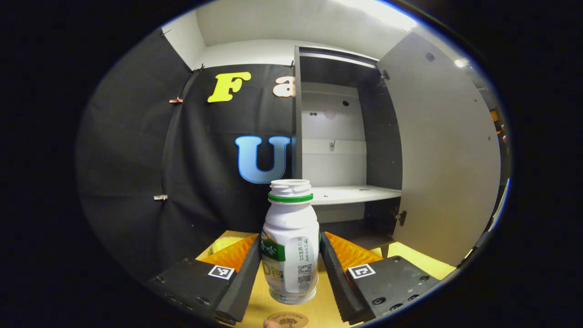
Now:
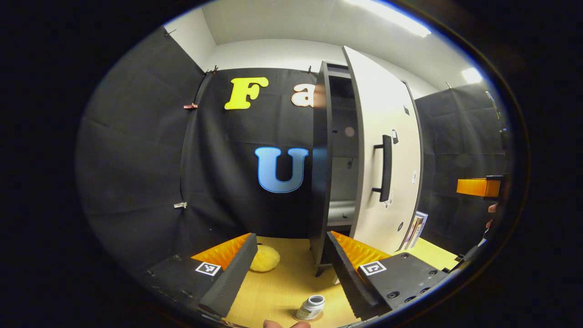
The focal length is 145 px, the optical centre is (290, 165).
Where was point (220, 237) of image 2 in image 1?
[203, 234]
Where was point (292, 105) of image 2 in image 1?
[274, 96]
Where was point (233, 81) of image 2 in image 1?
[217, 76]
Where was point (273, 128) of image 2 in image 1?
[254, 118]
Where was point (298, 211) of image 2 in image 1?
hidden
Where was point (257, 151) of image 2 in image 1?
[237, 140]
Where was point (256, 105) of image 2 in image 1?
[238, 97]
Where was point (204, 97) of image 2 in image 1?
[189, 92]
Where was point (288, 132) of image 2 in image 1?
[269, 121]
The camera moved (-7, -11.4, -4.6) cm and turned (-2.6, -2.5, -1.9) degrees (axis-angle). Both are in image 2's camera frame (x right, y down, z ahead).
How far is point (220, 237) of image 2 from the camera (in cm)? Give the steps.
In image 1: (203, 234)
Lens distortion: too large to triangulate
Depth by eye ≈ 84.7 cm
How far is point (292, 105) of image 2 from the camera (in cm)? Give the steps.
In image 1: (274, 96)
Lens distortion: too large to triangulate
Depth by eye ≈ 90.1 cm
